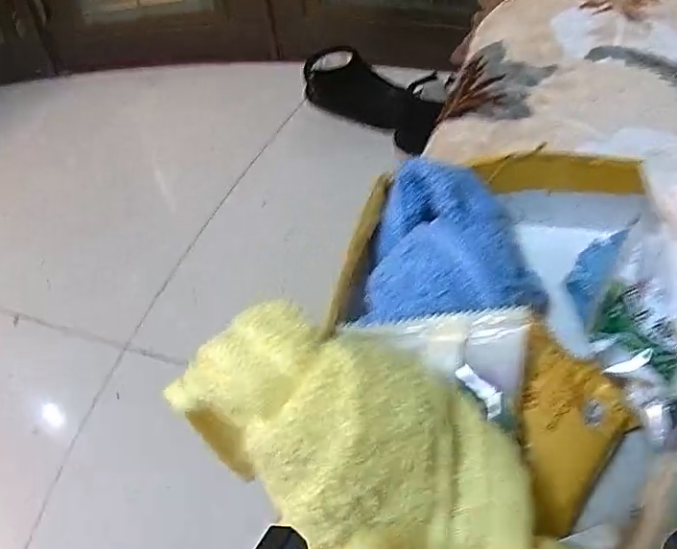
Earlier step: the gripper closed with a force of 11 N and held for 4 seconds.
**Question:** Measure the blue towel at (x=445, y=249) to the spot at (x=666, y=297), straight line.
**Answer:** 84mm

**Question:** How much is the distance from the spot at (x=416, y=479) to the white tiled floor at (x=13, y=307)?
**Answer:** 1058mm

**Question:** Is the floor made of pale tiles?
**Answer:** Yes, it is.

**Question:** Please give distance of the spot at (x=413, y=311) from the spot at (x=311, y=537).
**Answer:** 91mm

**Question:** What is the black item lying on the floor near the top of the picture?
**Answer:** It looks like a black shoe or sandal.

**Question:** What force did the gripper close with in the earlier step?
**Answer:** The gripper closed with a force of 11 N.

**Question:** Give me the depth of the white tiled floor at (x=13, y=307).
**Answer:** 994mm

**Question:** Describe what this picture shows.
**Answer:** An open box holding fuzzy blue and yellow cloths and some packets sits beside a floral-patterned fabric, with a pale tiled floor and black footwear nearby.

